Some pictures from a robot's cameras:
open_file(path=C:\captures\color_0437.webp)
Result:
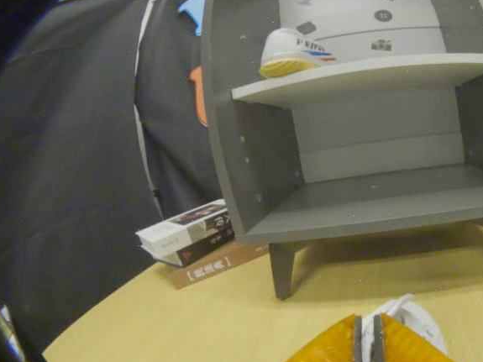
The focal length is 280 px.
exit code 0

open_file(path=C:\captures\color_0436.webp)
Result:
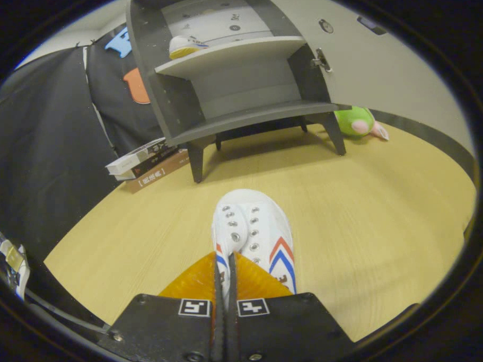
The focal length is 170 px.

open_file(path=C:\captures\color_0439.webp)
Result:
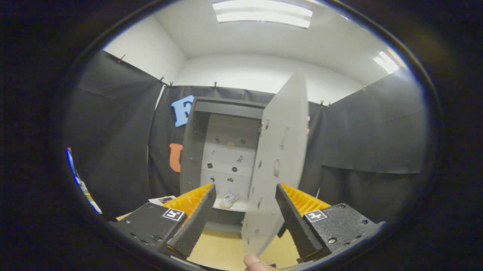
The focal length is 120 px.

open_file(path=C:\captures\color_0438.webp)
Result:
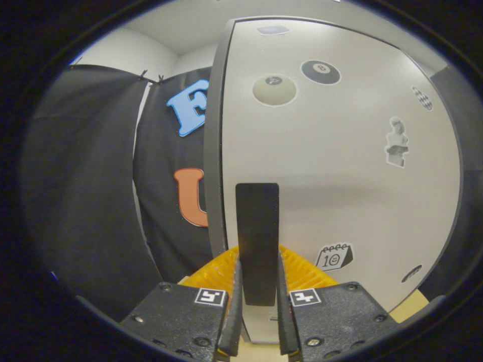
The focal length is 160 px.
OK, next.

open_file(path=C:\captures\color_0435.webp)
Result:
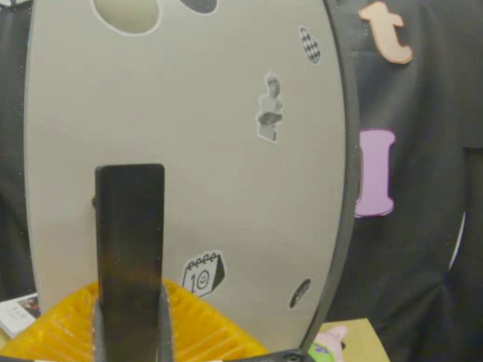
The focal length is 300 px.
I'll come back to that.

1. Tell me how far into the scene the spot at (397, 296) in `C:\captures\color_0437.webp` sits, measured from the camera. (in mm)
Roughly 263 mm from the viewpoint.
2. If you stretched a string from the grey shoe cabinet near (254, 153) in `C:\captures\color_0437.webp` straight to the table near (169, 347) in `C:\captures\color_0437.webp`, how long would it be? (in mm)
Straight line: 341 mm.
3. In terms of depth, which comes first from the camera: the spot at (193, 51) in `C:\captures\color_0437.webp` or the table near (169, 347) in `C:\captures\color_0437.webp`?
The table near (169, 347) in `C:\captures\color_0437.webp`, I think.
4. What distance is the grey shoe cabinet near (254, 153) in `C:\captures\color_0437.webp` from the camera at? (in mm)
Somewhere near 383 mm.
